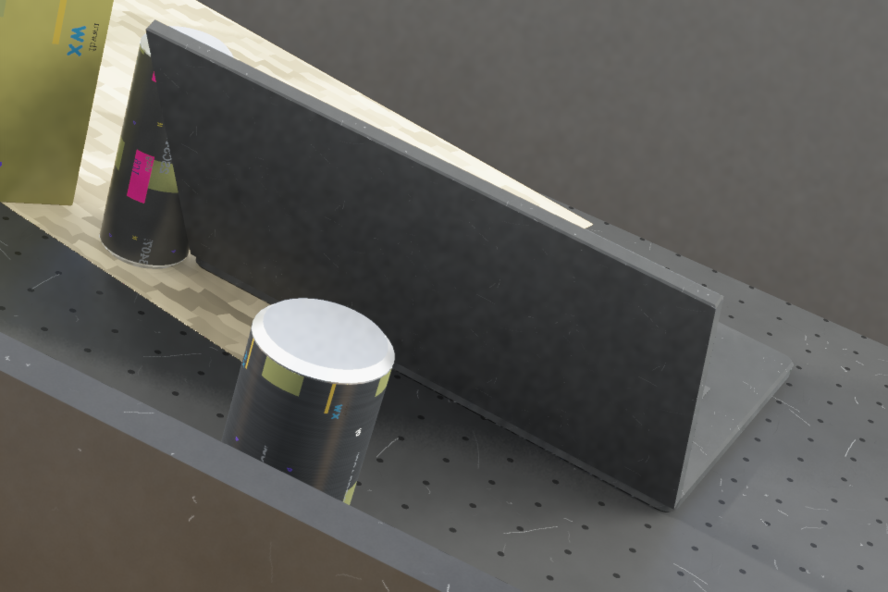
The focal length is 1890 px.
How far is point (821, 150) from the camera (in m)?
1.598
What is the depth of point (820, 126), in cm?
159.1
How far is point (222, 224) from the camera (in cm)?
106.3
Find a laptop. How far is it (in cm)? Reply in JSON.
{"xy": [459, 277], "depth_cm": 96.2}
